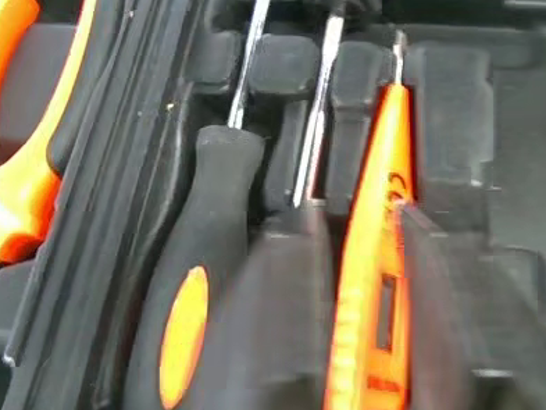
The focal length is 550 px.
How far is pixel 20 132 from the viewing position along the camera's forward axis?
170mm

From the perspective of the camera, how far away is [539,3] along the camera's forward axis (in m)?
0.157

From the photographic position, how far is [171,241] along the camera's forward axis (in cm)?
14.1

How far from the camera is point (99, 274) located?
5.42 inches

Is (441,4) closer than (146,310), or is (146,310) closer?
(146,310)

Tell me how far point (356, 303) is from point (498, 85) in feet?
0.257

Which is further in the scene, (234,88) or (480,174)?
(234,88)

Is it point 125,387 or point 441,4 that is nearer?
point 125,387

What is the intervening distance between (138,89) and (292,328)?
9.2cm

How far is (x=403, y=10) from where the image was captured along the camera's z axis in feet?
0.554

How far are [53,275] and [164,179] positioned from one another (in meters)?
0.036

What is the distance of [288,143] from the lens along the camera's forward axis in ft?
0.495

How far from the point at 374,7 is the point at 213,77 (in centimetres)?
5.3

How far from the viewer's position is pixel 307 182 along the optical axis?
0.478 feet

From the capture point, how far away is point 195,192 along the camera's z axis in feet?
0.478

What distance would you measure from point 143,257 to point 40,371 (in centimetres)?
3.5

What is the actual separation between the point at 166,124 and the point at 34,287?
0.053 meters

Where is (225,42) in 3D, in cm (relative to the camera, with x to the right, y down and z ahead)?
(-1.4, -4.8, 16.3)

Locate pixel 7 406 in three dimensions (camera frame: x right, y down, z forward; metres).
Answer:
(-0.060, 0.046, 0.130)

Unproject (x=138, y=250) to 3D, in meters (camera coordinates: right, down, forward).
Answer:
(-0.034, 0.012, 0.143)

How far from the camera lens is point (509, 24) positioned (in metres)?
0.163
